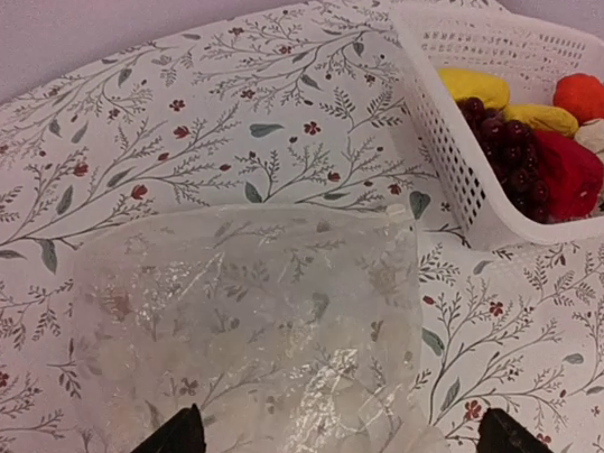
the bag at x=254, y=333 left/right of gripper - Left.
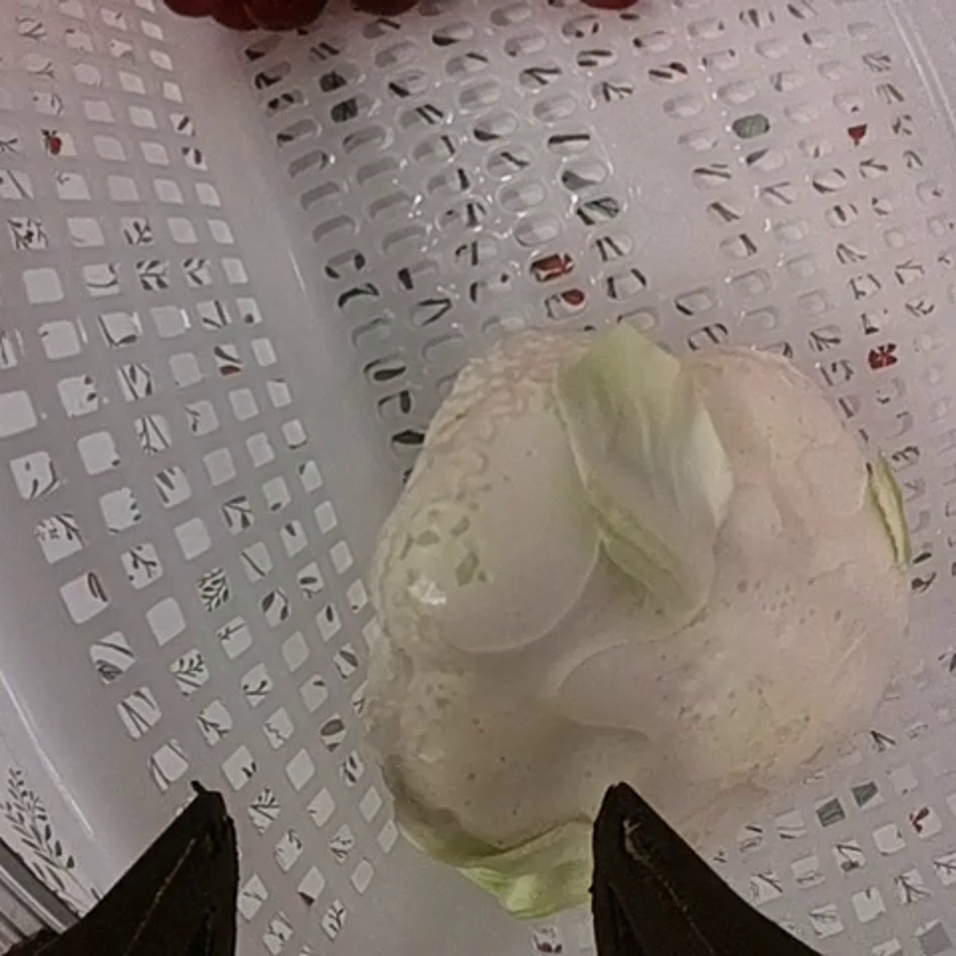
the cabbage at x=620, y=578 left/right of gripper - Right.
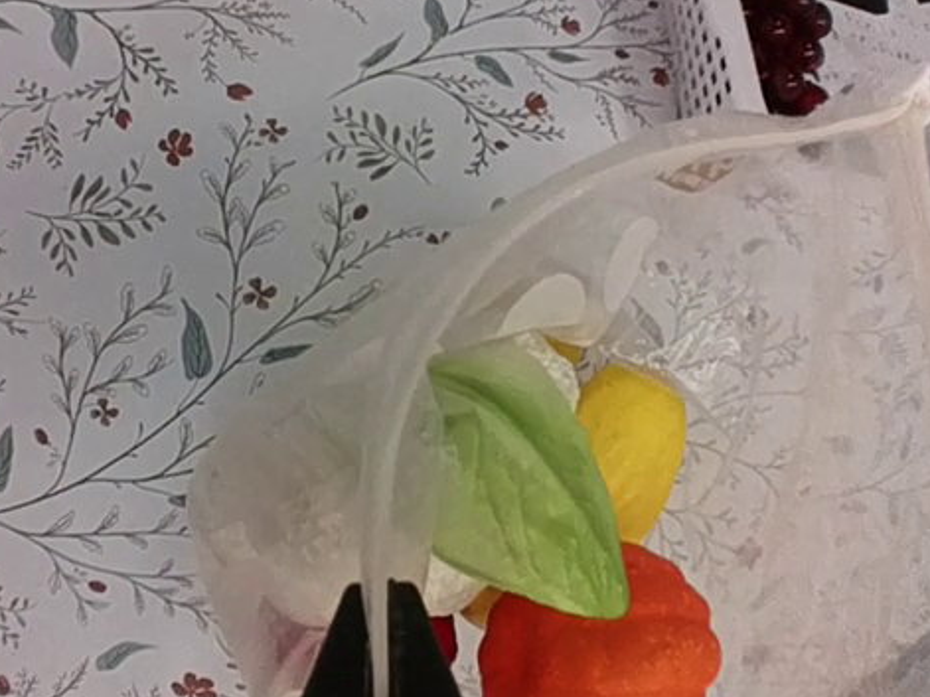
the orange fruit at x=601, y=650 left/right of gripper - Right.
